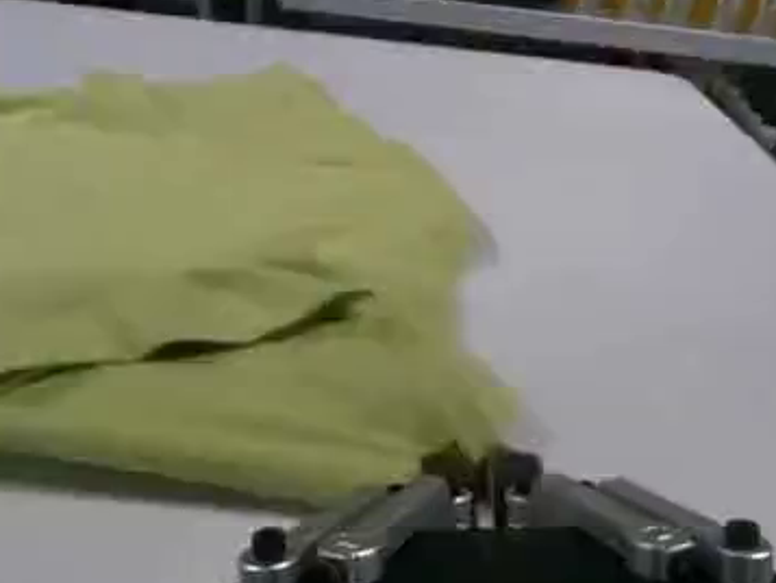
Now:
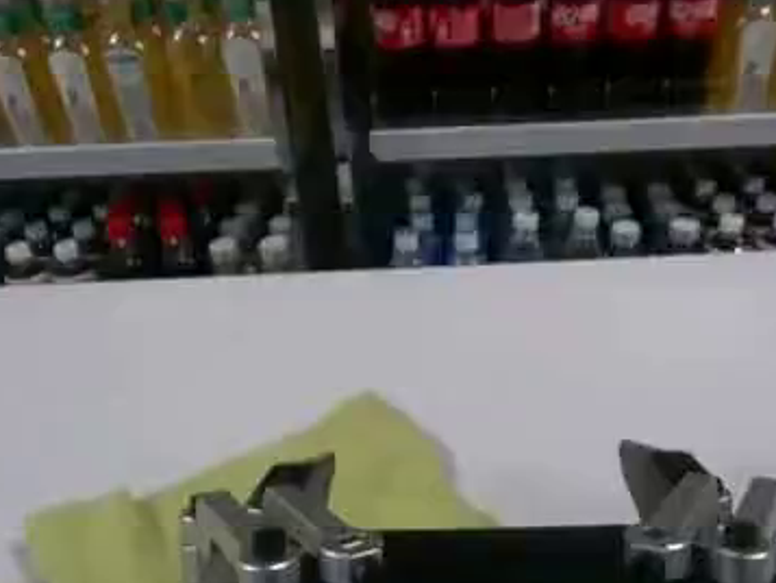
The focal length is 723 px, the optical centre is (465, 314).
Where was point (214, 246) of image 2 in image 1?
hidden
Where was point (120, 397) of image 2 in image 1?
[89, 55]
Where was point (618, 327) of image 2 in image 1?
[427, 73]
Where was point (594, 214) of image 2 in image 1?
hidden
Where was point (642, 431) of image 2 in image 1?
[423, 109]
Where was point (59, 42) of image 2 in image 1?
out of view
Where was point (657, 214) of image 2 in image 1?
hidden
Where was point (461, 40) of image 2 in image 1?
out of view
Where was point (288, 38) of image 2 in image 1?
out of view
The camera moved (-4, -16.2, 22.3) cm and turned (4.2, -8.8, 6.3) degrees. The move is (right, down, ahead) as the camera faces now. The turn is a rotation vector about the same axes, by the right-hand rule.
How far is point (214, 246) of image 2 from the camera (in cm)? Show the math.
In image 1: hidden, so can't triangulate
Depth ≈ 100.0 cm
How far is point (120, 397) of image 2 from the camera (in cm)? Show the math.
In image 1: (89, 55)
Lens distortion: small
Without the rotation = (89, 55) rotated by (-4.2, 8.8, -6.3) degrees = (206, 161)
Disparity in y = 161 − 397 = -236 px
Pixels from centre = 161 − 314 = -153 px
Depth = (focal length × move down − pixels from centre × move ahead) ÷ disparity = (723 × (-16.2) − (-153) × 22.3) ÷ (-236) = (-11712.6 − (-3411.9)) ÷ (-236) = -8300.7 ÷ (-236) = 35.2 cm
